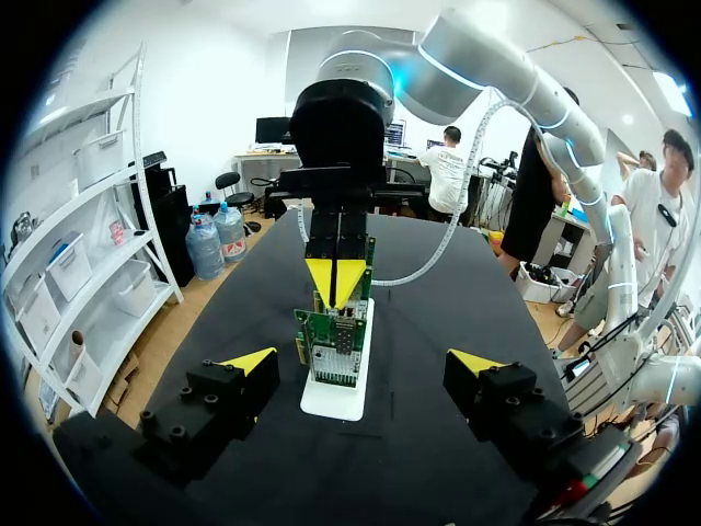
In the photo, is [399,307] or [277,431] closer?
[277,431]

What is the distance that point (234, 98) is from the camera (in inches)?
71.33

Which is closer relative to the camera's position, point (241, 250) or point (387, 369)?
point (387, 369)

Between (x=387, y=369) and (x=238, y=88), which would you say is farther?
(x=238, y=88)

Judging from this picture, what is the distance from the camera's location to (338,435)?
226 millimetres

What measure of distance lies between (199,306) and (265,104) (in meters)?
2.820

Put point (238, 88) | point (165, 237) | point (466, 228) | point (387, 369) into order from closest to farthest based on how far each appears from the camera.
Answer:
point (387, 369) < point (466, 228) < point (165, 237) < point (238, 88)

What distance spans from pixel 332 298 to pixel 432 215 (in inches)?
90.30

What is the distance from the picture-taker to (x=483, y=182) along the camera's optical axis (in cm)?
227.8

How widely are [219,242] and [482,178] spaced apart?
2715 mm

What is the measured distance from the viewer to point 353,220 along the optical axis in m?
0.193

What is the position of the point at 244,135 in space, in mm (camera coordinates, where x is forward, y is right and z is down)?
(2271, -1456, -1662)

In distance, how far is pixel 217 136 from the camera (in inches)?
70.76

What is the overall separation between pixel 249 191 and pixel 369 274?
122.00 inches

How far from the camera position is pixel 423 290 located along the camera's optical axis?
0.468 meters

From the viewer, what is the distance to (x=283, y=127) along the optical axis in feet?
7.850

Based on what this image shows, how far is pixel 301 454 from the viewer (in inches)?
7.80

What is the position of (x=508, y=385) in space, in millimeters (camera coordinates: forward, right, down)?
(61, 52, 41)

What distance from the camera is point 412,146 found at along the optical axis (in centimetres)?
264.2

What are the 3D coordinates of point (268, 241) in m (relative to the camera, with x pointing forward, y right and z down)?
(0.580, -0.246, -0.071)

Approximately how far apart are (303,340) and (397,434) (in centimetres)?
17.0

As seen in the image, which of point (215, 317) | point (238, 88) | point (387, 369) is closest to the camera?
point (387, 369)

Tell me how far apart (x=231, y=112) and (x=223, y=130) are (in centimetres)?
26.7
